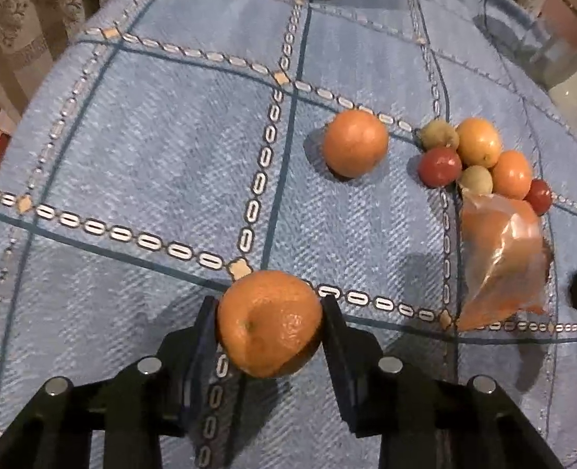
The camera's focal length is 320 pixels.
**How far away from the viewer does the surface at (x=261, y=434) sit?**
13.4 cm, roughly.

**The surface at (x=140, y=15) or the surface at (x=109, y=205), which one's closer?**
the surface at (x=109, y=205)

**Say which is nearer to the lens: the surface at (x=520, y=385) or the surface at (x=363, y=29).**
That's the surface at (x=520, y=385).

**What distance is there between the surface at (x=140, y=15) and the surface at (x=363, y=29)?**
Close to 19.3 cm.

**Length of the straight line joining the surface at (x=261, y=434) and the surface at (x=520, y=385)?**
About 18.9 cm apart.

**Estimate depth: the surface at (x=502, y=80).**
The camera is 27.6 cm from the surface at (x=502, y=80).

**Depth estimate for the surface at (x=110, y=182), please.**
15.0 cm or so.

